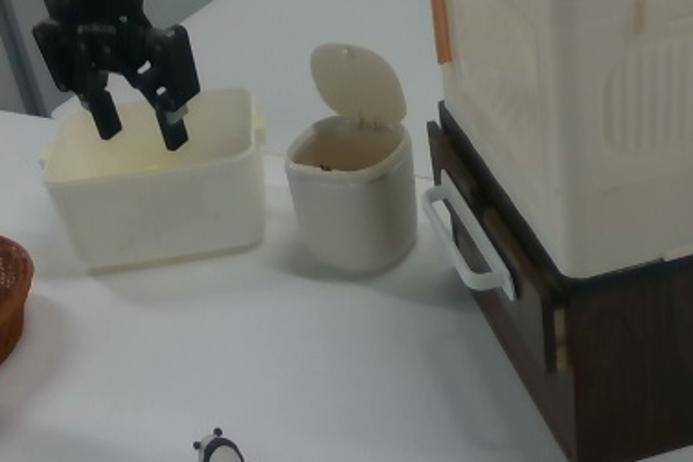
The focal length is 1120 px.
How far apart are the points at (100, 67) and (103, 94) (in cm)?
4.9
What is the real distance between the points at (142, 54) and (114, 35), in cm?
2.6
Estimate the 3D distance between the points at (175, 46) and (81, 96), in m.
0.12
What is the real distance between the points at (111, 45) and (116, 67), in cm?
1.9
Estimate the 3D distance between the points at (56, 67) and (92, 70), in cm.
3.3
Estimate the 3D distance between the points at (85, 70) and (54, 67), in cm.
4.1
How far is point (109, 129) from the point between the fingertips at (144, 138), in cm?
3.6
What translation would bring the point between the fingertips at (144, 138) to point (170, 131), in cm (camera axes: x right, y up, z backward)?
2.8, 0.3, 3.7
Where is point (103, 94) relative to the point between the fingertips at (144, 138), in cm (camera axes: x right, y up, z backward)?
-3.4, 3.7, -0.2
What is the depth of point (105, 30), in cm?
85.4
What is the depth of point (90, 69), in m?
0.90
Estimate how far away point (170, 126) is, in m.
0.89
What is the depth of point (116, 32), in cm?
84.9
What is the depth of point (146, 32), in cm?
84.5
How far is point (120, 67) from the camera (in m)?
0.86
